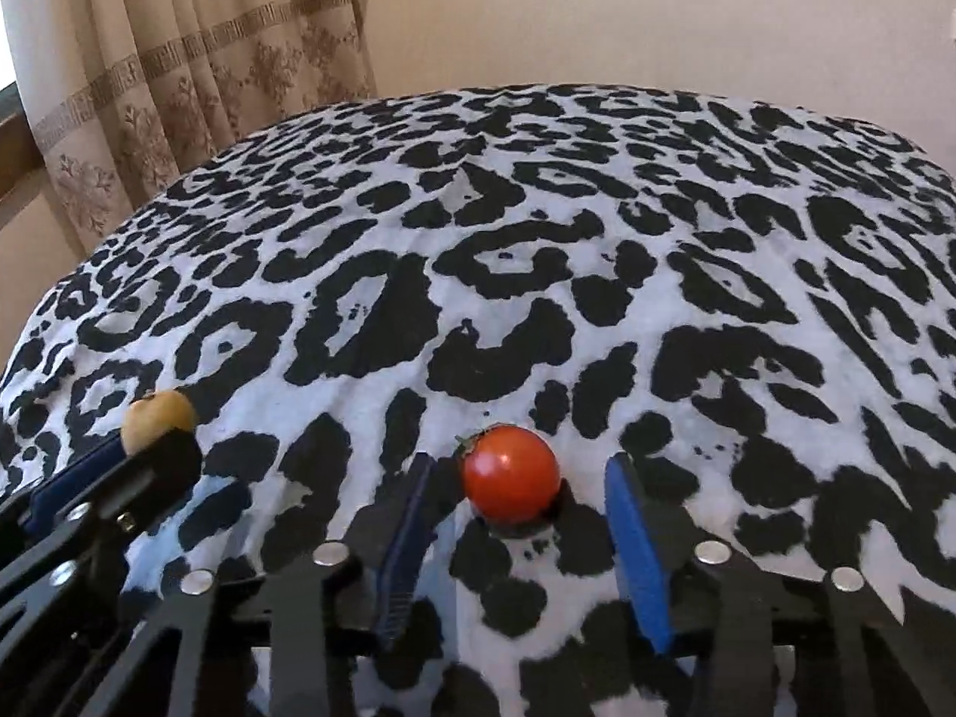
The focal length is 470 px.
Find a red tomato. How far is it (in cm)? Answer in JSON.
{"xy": [512, 473], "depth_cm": 11.9}
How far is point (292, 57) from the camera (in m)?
0.717
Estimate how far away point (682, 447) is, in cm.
13.6
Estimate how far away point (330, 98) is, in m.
1.014
